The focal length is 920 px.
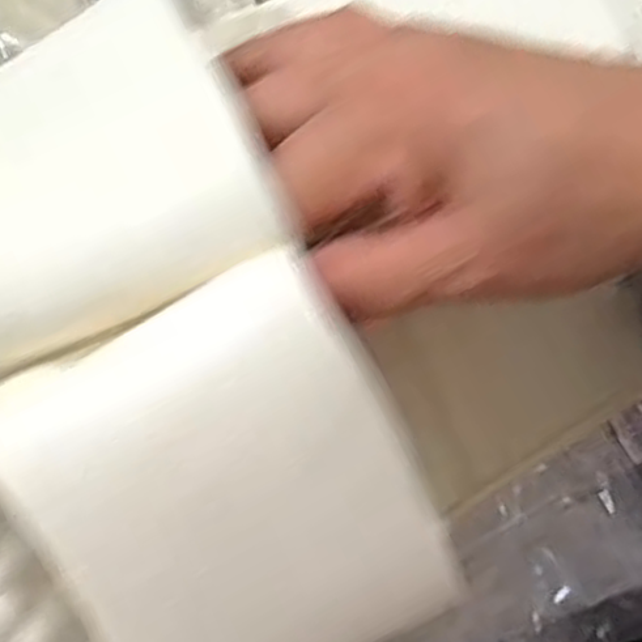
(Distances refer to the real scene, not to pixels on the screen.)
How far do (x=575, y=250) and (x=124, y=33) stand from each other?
0.472ft

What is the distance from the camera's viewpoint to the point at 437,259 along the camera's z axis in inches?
8.53

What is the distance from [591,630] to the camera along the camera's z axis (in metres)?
0.39

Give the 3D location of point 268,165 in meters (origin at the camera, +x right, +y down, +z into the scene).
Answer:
(-0.013, -0.038, 0.223)

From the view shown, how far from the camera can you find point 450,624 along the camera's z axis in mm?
391

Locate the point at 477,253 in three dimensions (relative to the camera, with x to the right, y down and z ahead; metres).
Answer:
(0.036, -0.016, 0.215)

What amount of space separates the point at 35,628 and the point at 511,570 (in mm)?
213

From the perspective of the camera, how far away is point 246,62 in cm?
24.3

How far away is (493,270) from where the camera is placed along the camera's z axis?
0.22m

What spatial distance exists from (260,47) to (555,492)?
0.764ft

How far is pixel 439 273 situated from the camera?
0.22 meters

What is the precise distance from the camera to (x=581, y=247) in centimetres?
21.2

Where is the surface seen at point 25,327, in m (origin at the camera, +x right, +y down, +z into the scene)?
(-0.078, 0.001, 0.243)

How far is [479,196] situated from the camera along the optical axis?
0.21 m

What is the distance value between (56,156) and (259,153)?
0.07m

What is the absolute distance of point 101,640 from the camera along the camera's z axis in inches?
8.91
